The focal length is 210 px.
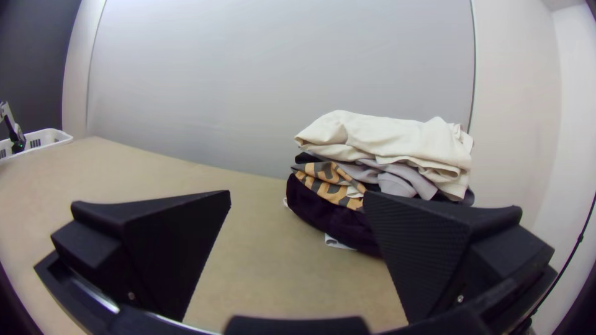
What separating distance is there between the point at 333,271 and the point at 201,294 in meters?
0.174

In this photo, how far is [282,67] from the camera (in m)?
0.647

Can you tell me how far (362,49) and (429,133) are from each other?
443 mm

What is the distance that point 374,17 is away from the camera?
589 millimetres

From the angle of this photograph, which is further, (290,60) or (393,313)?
(290,60)

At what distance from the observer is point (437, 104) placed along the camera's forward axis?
618mm

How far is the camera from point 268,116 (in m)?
0.678

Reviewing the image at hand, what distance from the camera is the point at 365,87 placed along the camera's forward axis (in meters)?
0.636

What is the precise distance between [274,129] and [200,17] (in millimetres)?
514

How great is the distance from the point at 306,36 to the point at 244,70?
0.227m

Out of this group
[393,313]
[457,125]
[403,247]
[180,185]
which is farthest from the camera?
[180,185]

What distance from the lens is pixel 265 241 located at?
0.992 feet

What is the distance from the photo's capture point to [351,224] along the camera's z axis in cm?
29.8

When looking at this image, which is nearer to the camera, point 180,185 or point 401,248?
point 401,248

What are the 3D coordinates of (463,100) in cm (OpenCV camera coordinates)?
(60.8, -15.5, 60.3)

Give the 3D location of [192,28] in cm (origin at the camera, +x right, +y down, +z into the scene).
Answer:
(-39.4, -42.4, 64.1)

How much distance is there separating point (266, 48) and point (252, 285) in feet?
2.107

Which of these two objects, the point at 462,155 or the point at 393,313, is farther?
the point at 462,155

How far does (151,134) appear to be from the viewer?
2.388ft

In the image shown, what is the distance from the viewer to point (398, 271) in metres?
0.068

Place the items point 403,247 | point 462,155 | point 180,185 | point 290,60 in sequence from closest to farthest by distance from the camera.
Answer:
point 403,247, point 462,155, point 180,185, point 290,60

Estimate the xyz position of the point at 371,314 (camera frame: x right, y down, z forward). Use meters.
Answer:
(0.083, 0.197, 0.173)

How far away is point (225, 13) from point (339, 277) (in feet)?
2.638
